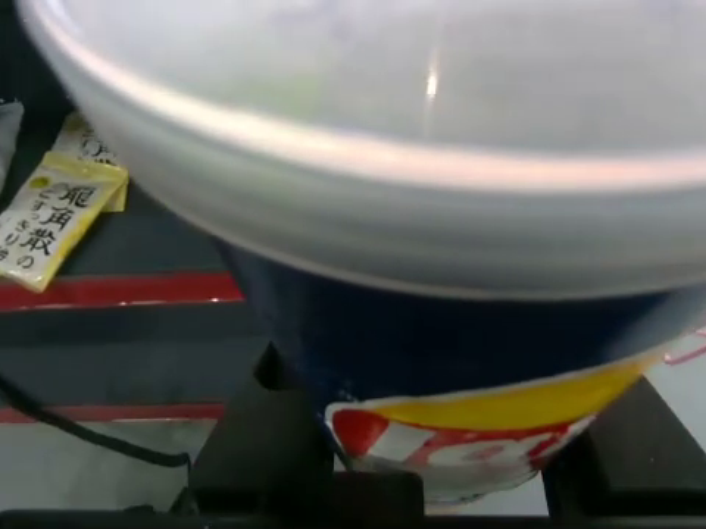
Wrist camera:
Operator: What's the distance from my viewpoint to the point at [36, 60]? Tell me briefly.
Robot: Relative to the camera, the point at [36, 60] sits at a depth of 28 inches.
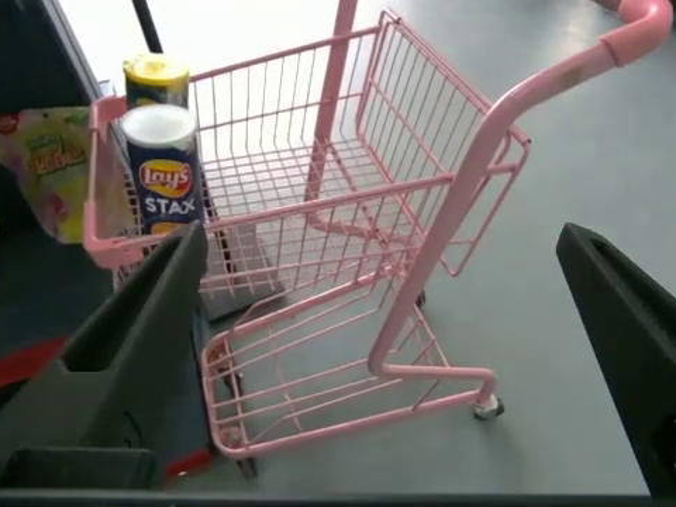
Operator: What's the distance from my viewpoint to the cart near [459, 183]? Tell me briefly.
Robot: Relative to the camera, the cart near [459, 183] sits at a depth of 18 inches.
